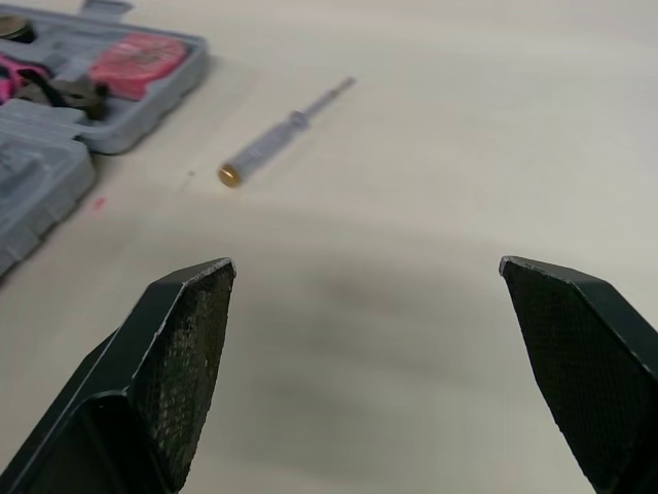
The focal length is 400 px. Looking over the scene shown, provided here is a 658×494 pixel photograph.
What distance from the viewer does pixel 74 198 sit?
20.4cm

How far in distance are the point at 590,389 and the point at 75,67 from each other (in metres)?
0.331

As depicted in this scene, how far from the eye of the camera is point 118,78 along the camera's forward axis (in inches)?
9.95

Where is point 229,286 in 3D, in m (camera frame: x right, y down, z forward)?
(-0.025, 0.010, 0.100)

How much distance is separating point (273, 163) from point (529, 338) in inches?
6.96

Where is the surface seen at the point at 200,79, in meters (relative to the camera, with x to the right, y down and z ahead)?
(-0.092, -0.119, 0.284)

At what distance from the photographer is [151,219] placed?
0.205 metres

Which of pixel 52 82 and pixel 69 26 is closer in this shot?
pixel 52 82

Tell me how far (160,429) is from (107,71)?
0.875ft

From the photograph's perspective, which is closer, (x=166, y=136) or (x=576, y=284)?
(x=576, y=284)

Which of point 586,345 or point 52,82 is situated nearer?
point 586,345

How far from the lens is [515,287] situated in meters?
0.096

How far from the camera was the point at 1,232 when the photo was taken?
174 mm

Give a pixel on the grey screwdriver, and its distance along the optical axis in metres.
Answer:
(283, 135), 0.248 metres

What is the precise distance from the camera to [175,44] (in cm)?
27.6

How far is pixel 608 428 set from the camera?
0.209 ft

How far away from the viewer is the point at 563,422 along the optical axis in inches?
2.98

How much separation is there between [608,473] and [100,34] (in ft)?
1.225
